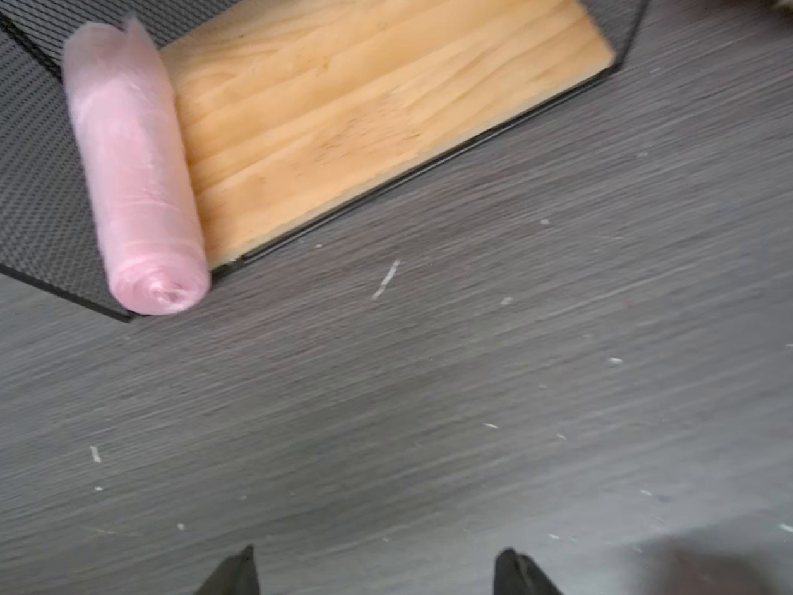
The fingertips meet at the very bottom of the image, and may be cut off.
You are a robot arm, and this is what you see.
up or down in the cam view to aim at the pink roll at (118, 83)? up
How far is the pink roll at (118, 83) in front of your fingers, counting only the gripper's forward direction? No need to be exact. ~0.18 m
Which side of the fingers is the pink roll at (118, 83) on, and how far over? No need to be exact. 0.12 m left
